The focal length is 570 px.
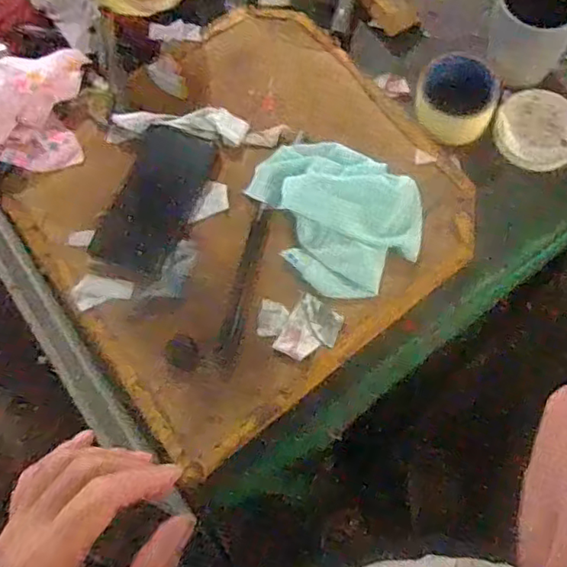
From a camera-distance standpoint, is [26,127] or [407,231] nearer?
[407,231]

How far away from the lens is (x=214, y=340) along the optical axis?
564mm

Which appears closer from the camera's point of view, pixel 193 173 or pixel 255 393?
pixel 255 393

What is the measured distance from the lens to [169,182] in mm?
615

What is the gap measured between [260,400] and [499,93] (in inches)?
16.01

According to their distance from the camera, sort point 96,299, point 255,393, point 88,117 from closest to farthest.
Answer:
point 255,393
point 96,299
point 88,117

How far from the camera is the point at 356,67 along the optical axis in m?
0.65

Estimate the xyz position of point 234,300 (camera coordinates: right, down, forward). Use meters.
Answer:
(-0.044, 0.016, 0.572)

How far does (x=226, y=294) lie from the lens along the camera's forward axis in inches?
22.64

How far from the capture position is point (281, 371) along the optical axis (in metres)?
0.54

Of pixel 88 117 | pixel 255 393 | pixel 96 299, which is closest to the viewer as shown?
pixel 255 393

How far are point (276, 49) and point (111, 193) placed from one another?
247 mm

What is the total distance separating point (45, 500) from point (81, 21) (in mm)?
572

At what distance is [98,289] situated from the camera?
0.60 metres

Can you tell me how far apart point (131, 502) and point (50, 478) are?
5.1 centimetres

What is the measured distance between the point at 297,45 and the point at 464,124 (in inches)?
8.42

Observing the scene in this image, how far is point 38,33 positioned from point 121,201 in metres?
0.28

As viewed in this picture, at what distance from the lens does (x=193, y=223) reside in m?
0.60

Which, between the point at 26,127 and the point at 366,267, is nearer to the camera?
the point at 366,267

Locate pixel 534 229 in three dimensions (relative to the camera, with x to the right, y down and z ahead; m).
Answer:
(0.271, -0.058, 0.583)

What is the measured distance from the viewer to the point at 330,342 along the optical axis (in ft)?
1.80

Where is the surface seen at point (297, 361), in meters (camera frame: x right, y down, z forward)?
(0.017, 0.073, 0.544)

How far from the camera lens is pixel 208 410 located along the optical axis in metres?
0.54
